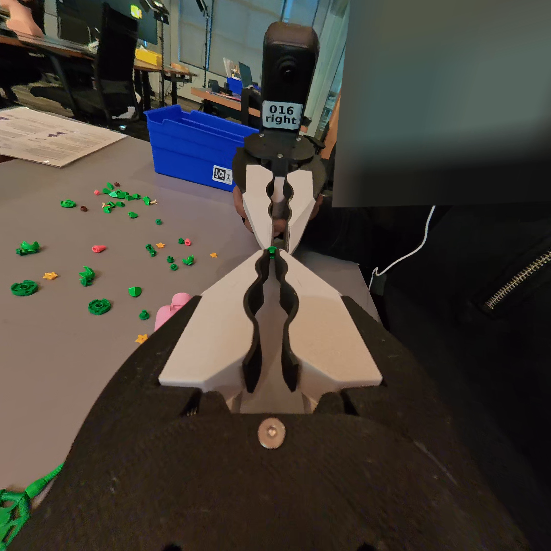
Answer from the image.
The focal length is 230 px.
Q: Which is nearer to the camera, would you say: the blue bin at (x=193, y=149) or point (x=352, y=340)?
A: point (x=352, y=340)
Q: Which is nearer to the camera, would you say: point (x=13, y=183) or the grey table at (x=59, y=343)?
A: grey table at (x=59, y=343)
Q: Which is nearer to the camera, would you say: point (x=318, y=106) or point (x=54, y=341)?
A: point (x=54, y=341)
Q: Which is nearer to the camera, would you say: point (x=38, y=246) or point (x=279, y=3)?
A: point (x=38, y=246)
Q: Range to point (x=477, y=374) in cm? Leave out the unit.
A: 19.0
